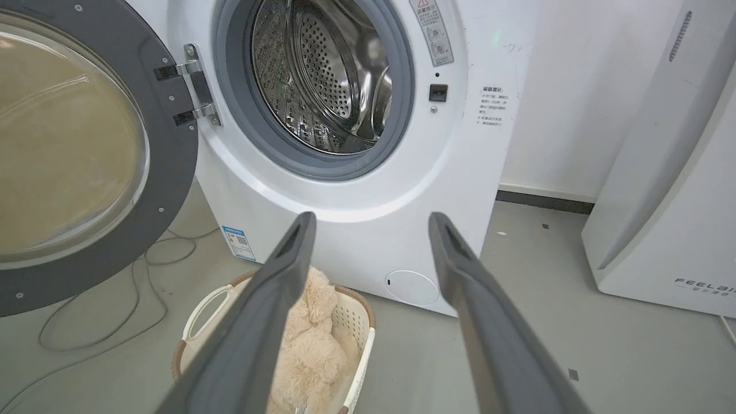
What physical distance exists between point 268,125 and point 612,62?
820mm

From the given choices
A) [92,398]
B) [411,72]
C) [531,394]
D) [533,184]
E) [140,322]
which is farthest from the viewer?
[533,184]

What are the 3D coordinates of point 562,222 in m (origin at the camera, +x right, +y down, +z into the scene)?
(0.604, 0.059, 0.861)

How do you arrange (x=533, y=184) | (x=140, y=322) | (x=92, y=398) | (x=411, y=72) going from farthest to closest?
(x=533, y=184) → (x=140, y=322) → (x=92, y=398) → (x=411, y=72)

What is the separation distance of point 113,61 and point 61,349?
67.1 centimetres

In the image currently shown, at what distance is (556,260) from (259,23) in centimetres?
88.0

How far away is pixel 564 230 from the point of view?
0.831 meters

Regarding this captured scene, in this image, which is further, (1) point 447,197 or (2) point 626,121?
(2) point 626,121

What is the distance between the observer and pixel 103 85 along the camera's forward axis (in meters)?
0.377

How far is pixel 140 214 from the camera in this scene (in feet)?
1.475

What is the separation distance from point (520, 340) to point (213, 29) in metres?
0.551

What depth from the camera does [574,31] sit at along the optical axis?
656 millimetres

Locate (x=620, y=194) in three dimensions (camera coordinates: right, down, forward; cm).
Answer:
(55.7, -1.8, 60.3)

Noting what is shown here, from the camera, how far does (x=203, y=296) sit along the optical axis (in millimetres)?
706

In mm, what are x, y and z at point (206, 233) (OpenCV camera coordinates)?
(-526, 98, 913)

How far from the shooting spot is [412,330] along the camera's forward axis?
605mm

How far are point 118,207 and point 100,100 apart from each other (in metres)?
0.158

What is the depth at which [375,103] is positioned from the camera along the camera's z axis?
79.0 centimetres

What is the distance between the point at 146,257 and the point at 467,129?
3.149 ft

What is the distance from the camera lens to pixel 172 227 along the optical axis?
945 mm

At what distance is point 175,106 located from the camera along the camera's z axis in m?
0.457

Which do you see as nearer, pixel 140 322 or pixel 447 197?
pixel 447 197

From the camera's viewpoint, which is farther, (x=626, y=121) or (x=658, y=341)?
(x=626, y=121)
